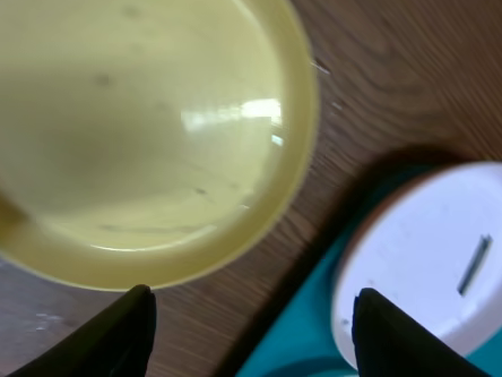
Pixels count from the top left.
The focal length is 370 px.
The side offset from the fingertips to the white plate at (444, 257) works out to 0.153 metres to the right.
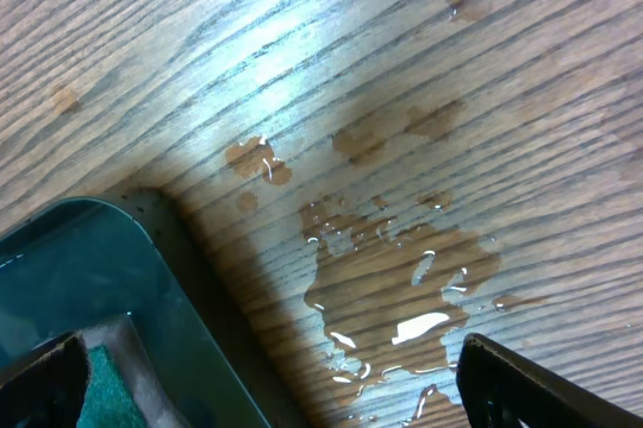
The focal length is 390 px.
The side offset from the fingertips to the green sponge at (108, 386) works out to 0.072 metres to the left.
